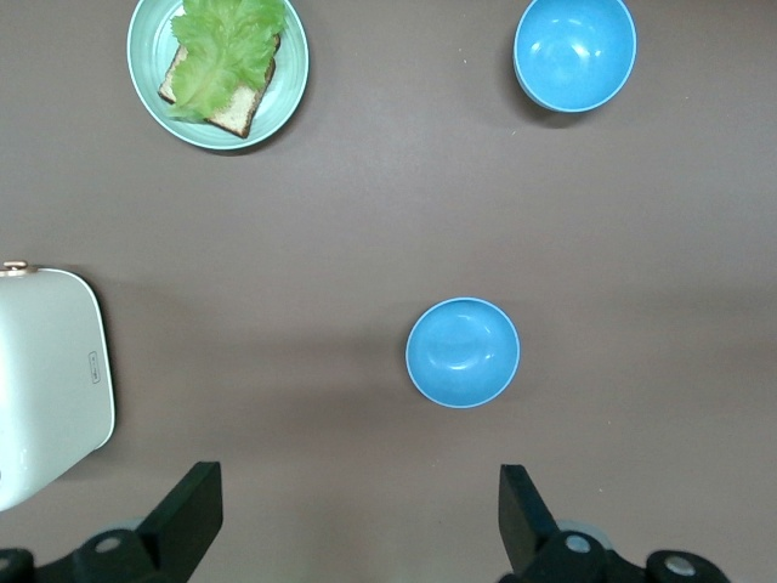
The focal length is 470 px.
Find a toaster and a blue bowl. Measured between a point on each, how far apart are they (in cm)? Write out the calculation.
Toaster: pixel (57, 412), depth ≈ 48.7 cm
Blue bowl: pixel (463, 355), depth ≈ 59.6 cm
Difference across the image ≈ 44.2 cm
Depth difference = 59.6 − 48.7 = 10.9 cm
Total distance = √(difference across the image² + depth difference²) = √(44.2² + 10.9²) = 45.5 cm
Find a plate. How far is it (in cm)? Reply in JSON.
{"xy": [152, 45], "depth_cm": 53.5}
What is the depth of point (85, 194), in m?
0.563
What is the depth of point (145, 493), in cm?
62.3
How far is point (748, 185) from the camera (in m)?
0.585
